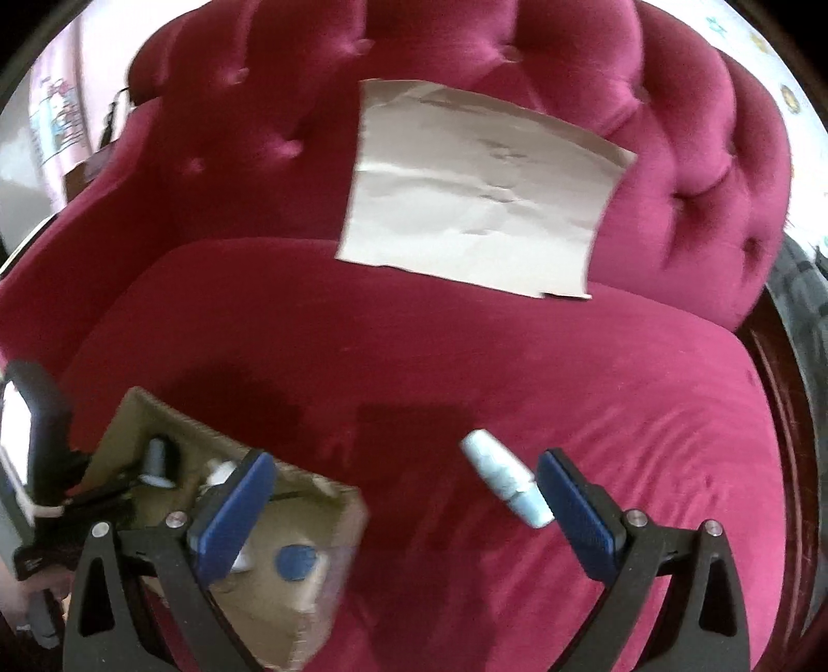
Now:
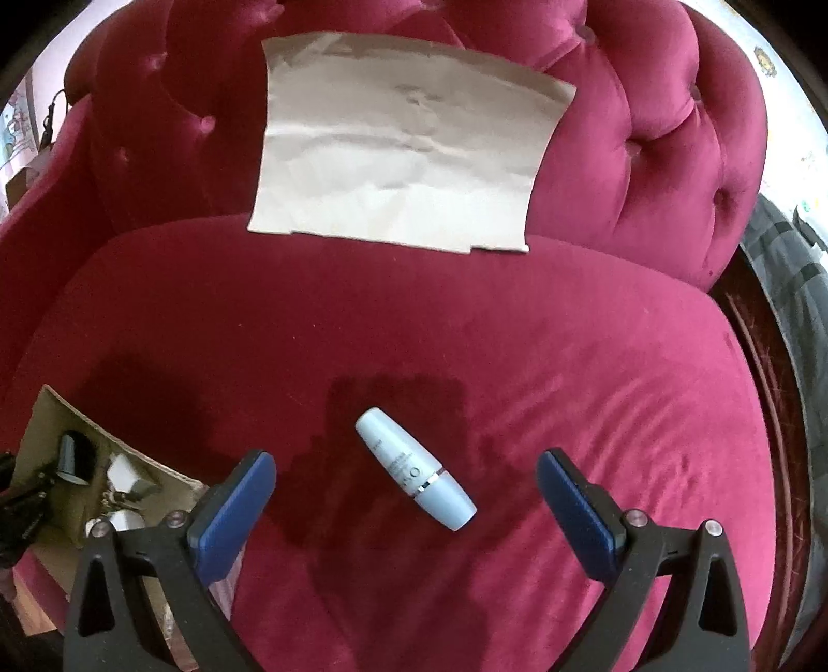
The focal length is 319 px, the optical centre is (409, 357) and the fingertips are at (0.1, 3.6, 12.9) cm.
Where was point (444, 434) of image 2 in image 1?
[525, 452]
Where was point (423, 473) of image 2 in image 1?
[517, 483]
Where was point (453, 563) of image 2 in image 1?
[533, 557]
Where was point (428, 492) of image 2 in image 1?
[519, 498]
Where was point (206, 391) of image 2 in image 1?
[309, 404]
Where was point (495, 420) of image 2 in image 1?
[564, 440]
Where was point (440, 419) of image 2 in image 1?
[522, 439]
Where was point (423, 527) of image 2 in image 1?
[510, 528]
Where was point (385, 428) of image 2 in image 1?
[490, 445]
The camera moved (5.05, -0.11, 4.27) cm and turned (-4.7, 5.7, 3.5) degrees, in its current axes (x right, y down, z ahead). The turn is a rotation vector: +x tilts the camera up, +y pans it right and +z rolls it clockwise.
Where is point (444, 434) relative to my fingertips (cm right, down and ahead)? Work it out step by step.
Same point in image 1: (525, 452)
Lens distortion: too large to triangulate
Estimated depth ≈ 20.5 cm
Right of the camera ≈ 2.3 cm
Down from the camera ≈ 5.1 cm
From the fingertips = (right, down, depth) − fingertips = (2.3, 5.1, 20.5) − (0.1, 3.6, 12.9) = (2.2, 1.5, 7.6) cm
Between the fingers? no
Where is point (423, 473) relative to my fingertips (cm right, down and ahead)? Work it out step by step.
Same point in image 1: (517, 483)
Lens distortion: too large to triangulate
Estimated depth ≈ 16.9 cm
Right of the camera ≈ 0.8 cm
Down from the camera ≈ 6.5 cm
From the fingertips = (right, down, depth) − fingertips = (0.8, 6.5, 16.9) − (0.1, 3.6, 12.9) = (0.7, 2.9, 4.0) cm
Between the fingers? no
